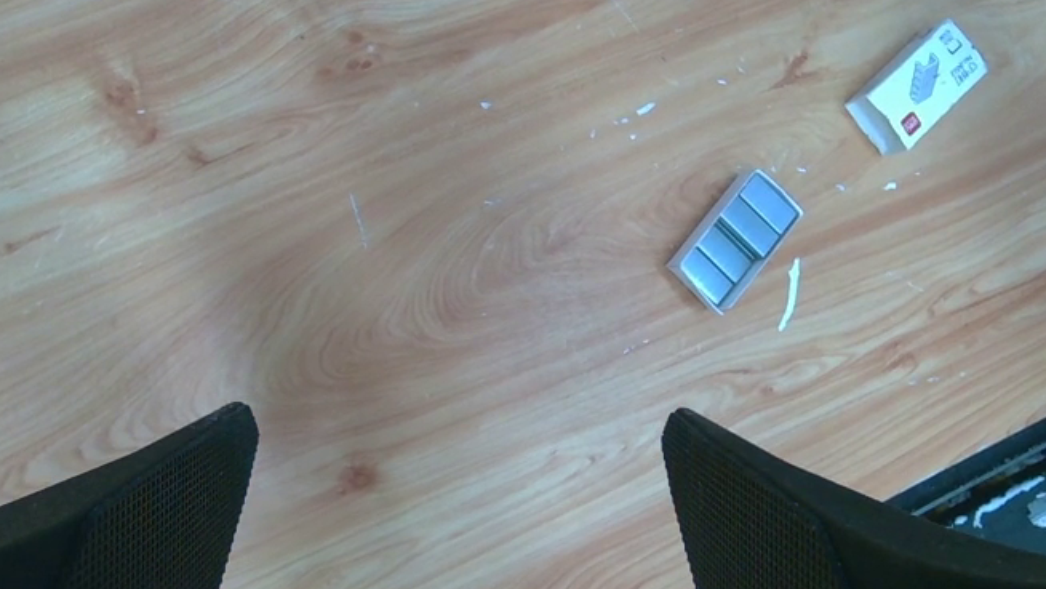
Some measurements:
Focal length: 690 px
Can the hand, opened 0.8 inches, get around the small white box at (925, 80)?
no

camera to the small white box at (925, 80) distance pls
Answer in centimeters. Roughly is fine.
About 30 centimeters.

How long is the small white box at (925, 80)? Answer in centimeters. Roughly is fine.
6 centimeters.

